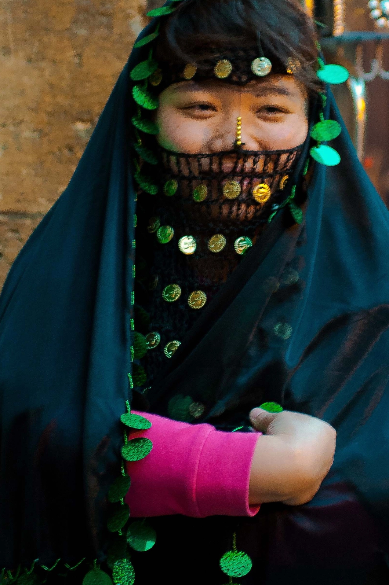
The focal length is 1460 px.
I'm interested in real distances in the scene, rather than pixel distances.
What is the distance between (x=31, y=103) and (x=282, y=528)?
7.94ft

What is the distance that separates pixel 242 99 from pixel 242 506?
0.87 m

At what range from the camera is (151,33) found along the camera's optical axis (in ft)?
10.1

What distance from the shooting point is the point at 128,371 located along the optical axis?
268 centimetres

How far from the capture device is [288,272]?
110 inches

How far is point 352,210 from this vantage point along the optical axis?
301 cm

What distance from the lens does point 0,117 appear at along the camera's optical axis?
464cm

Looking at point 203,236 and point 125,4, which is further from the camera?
point 125,4

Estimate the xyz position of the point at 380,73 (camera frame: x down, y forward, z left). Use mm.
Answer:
(-1028, 6797, -872)

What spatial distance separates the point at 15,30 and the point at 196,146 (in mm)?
1894

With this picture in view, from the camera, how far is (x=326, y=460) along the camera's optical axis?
2.48 meters

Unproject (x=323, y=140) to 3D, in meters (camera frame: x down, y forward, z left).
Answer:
(-0.31, 2.96, -0.26)

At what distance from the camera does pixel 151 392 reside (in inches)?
112

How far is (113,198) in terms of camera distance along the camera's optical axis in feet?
9.59

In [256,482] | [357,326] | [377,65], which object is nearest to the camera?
[256,482]

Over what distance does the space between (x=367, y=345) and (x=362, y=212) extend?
35 centimetres

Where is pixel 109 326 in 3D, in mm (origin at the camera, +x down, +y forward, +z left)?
(63, 2688, 156)

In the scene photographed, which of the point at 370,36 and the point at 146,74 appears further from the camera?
the point at 370,36

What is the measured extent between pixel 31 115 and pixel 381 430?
2.36m

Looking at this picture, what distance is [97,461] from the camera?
2.51m

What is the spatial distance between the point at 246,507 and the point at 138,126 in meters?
0.95

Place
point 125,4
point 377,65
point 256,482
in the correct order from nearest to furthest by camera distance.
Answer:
1. point 256,482
2. point 125,4
3. point 377,65
